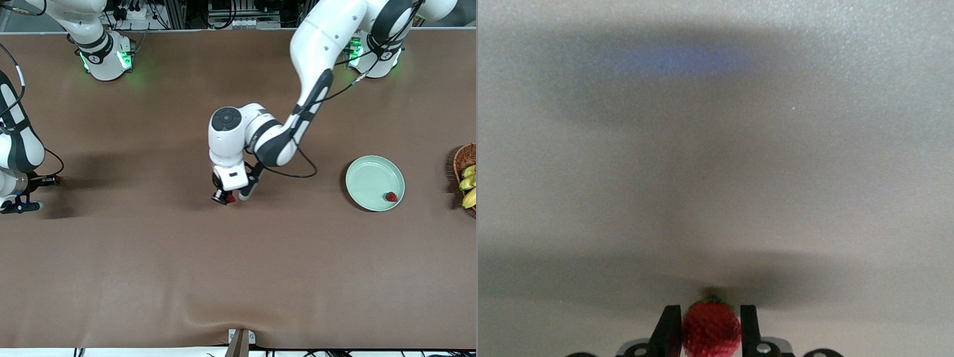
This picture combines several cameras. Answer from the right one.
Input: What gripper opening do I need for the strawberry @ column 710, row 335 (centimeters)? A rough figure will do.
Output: I'd estimate 3cm.
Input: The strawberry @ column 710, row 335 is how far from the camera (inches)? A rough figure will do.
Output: Depth: 6in.
